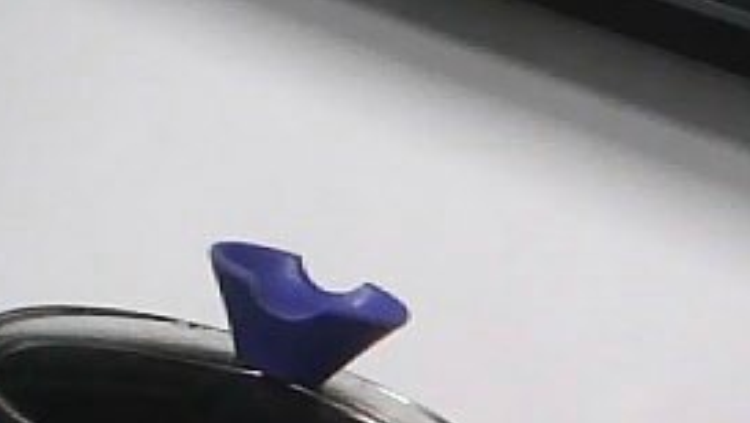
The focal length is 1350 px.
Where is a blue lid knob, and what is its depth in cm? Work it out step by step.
Position in the image: (298, 330)
Opposite edges: (273, 377), (311, 280)
Span in pixels = sqrt((311 - 273)**2 + (377 - 280)**2) = 104 px
True span ~ 3.1 cm
Distance from the camera = focal length * true span / span in pixels = 1350 * 3.1 / 104 = 40.2 cm
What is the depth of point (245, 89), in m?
0.709
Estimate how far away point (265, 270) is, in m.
0.403
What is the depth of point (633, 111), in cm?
62.5
